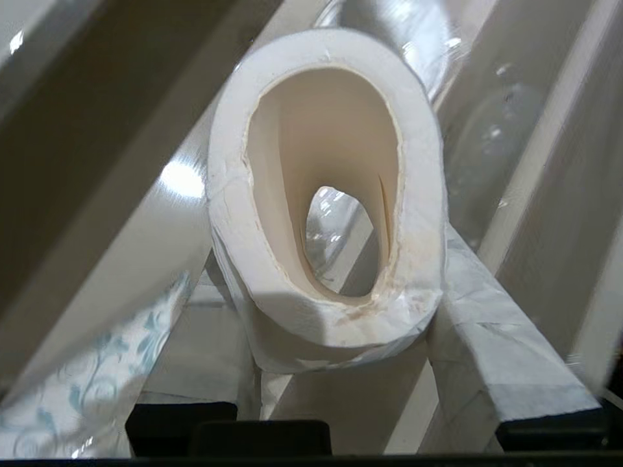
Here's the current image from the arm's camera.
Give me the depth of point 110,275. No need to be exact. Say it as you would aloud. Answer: thirty-two centimetres
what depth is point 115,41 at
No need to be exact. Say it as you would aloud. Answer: thirty-four centimetres
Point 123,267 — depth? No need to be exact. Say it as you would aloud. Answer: thirty-two centimetres
